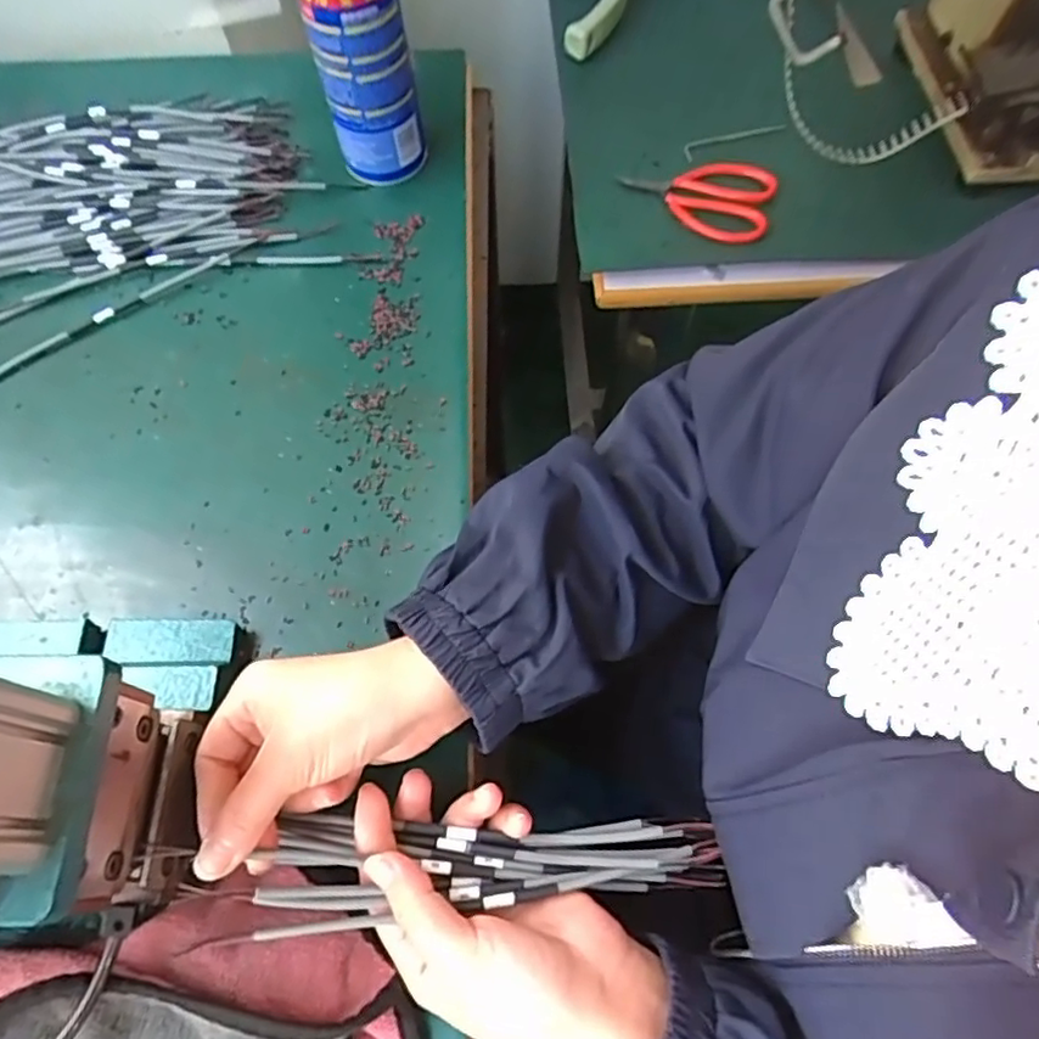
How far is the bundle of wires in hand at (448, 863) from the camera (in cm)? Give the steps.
Edge pixels: (244, 897), (727, 870)
Real span across the line of sight ≈ 22.1 cm
Apparent span = sqrt((727 - 244)^2 + (897 - 870)^2) = 484 px
Focal length ≈ 710 px
Depth = focal length * real span / apparent span = 710 * 22.1 / 484 = 32.4 cm
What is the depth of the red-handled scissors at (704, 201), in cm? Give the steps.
Edge pixels: (616, 180), (778, 180)
Real span across the line of sight ≈ 12.5 cm
Apparent span = 778 - 616 = 162 px
Depth = focal length * real span / apparent span = 710 * 12.5 / 162 = 54.8 cm
